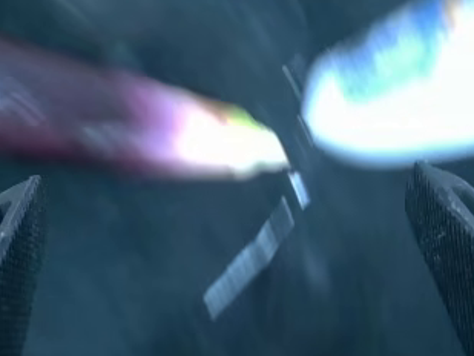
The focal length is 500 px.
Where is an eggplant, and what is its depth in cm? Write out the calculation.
Pixel: (37, 106)
Opposite edges: (80, 162), (107, 69)
Span in pixels = sqrt((107 - 80)**2 + (162 - 69)**2) = 97 px
True span ~ 4.0 cm
Distance = focal length * true span / span in pixels = 500 * 4.0 / 97 = 20.6 cm
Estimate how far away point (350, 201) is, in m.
0.28
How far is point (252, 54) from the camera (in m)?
0.26
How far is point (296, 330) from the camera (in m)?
0.26
